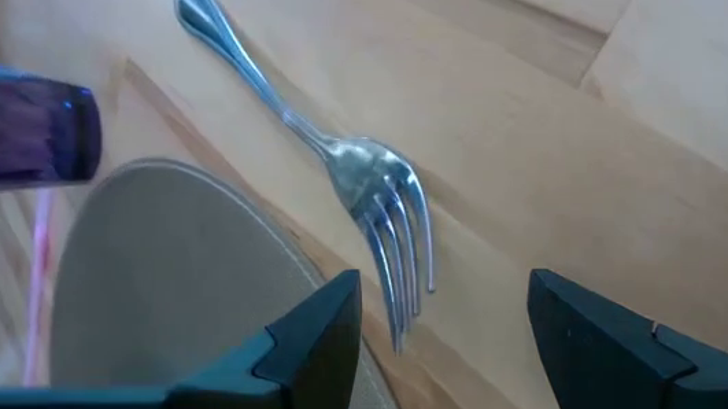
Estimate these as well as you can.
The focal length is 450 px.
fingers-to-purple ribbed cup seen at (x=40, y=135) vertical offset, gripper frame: up: 0.013 metres
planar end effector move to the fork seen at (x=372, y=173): left: 0.023 metres, then up: 0.019 metres
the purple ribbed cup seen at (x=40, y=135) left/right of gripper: left
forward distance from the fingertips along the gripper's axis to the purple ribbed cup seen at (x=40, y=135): 0.142 metres
